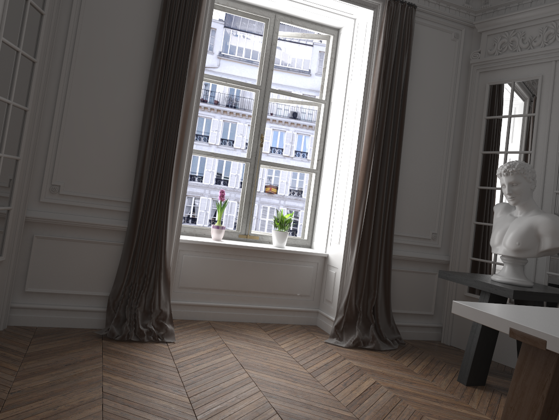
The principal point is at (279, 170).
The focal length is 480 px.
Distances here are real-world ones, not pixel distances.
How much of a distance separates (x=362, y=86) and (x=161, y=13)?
1.90 m

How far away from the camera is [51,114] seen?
3.55m

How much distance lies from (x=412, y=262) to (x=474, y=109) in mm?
1597

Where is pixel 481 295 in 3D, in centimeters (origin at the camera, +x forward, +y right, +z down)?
(359, 151, 93)

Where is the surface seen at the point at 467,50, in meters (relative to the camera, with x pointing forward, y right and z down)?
(4.89, 1.90, -1.21)

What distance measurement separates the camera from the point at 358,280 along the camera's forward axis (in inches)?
168

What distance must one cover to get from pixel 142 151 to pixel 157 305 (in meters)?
1.16

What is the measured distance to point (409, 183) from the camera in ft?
15.1

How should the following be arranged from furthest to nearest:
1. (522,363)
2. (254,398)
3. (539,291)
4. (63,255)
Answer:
(63,255)
(539,291)
(254,398)
(522,363)

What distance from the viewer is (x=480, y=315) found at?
86.3 inches

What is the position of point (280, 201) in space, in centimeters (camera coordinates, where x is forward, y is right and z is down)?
(782, 2, 50)

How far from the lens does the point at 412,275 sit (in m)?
4.60

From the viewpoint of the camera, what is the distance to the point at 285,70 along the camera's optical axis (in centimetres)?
792

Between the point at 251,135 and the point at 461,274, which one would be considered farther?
the point at 251,135

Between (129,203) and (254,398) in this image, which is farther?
(129,203)

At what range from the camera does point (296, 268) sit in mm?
4576

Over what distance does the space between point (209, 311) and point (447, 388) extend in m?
2.02

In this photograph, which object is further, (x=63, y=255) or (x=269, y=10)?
(x=269, y=10)

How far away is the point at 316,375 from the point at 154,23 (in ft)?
9.45

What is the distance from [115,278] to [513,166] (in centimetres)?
308

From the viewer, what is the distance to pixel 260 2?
4.70 m

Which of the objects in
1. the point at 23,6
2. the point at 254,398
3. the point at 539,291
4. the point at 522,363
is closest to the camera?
the point at 522,363

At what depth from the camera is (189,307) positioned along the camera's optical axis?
4.21 metres
